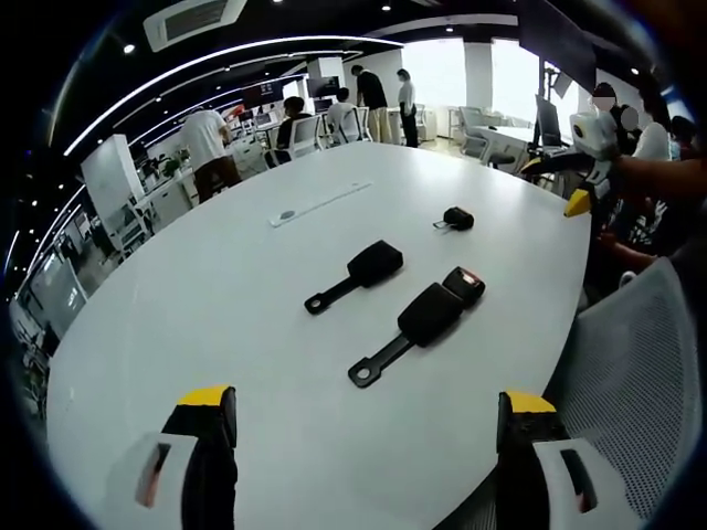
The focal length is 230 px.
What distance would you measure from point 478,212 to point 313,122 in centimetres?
262.2

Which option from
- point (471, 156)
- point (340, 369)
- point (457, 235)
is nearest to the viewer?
point (340, 369)

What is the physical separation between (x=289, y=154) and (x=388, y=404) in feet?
8.82

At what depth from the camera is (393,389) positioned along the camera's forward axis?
9.27 inches

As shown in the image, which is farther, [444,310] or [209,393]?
[444,310]

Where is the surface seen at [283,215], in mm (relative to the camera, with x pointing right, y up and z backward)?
(-205, 166, -547)

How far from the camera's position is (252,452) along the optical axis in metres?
0.19

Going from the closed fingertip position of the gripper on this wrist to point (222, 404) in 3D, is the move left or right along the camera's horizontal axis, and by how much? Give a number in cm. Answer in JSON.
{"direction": "left", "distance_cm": 6.2}

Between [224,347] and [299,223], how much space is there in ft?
1.04

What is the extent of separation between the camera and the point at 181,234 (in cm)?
60.0

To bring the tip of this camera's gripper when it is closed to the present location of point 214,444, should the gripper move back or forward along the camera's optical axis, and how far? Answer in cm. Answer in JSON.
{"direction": "back", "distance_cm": 6.5}

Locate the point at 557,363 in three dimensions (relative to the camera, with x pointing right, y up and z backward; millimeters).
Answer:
(250, -106, -215)

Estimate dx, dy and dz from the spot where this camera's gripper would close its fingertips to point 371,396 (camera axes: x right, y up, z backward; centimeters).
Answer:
(0.4, -6.5, -11.6)

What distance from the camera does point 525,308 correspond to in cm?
28.3

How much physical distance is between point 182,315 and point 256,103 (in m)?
4.71

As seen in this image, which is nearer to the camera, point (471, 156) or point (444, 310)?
point (444, 310)

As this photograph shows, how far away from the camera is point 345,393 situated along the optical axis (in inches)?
9.34

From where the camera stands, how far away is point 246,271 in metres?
0.41

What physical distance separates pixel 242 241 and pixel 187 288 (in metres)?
0.17

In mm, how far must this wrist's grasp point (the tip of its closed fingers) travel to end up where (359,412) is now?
132

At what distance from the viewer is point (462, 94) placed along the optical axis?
10.333 feet

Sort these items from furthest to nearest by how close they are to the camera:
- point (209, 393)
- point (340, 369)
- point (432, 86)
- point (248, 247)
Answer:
point (432, 86) > point (248, 247) > point (340, 369) > point (209, 393)

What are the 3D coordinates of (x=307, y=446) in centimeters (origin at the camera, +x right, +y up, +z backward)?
(-6.0, -17.1, -19.6)

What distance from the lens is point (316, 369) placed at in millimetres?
261

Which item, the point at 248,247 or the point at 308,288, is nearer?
the point at 308,288

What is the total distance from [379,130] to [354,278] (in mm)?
3775

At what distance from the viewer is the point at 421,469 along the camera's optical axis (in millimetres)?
169
